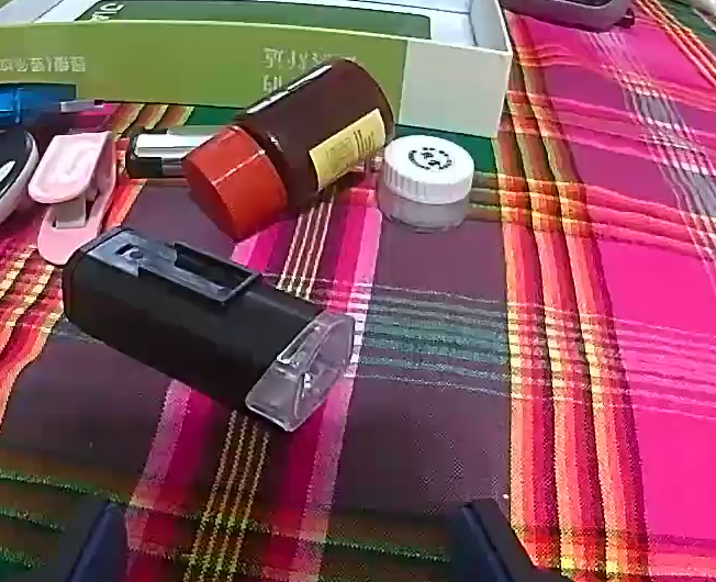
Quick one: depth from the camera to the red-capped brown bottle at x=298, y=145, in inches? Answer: 7 in
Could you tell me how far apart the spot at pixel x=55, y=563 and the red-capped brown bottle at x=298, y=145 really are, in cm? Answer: 12 cm
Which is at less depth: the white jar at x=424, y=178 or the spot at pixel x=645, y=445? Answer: the spot at pixel x=645, y=445
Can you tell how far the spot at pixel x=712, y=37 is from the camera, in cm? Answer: 42 cm
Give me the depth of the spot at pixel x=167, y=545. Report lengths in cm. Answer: 12 cm
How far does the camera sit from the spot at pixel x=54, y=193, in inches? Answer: 6 in
